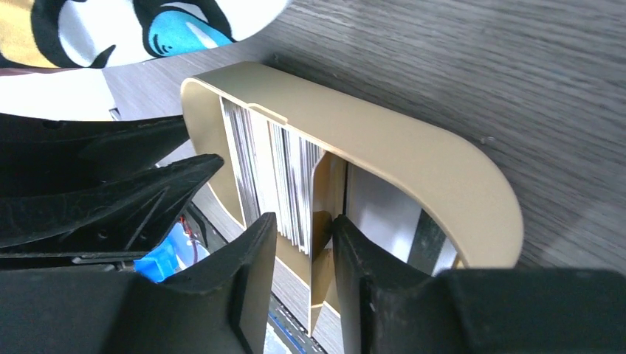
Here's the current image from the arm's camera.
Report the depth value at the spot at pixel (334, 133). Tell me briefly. The spot at pixel (334, 133) sits about 0.110 m away.
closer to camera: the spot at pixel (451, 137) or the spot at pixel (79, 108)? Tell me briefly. The spot at pixel (451, 137) is the nearer one.
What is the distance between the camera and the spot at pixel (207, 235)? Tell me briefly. Looks like 0.522 m.
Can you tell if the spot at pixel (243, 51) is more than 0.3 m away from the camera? No
